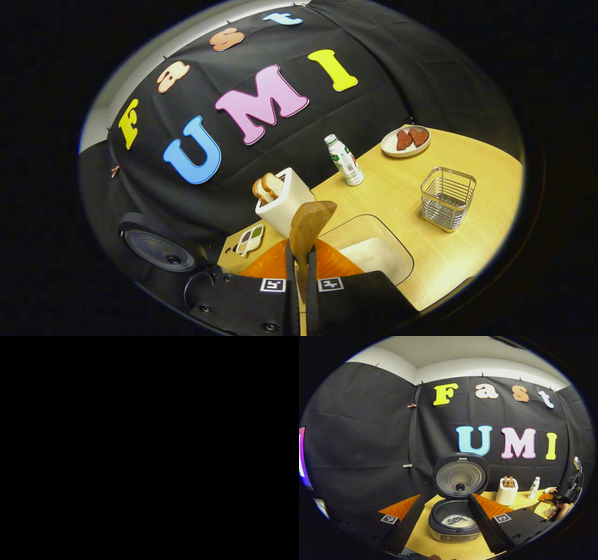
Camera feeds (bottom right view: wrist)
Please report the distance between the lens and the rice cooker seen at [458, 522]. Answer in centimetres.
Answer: About 33.8 centimetres.
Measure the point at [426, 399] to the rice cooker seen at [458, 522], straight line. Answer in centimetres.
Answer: 129.1 centimetres
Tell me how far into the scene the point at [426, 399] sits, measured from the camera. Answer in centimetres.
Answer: I'd estimate 102.7 centimetres.
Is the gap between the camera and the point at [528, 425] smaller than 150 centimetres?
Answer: yes
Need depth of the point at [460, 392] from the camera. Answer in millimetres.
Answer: 914 millimetres or so.
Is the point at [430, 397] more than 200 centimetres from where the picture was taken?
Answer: no
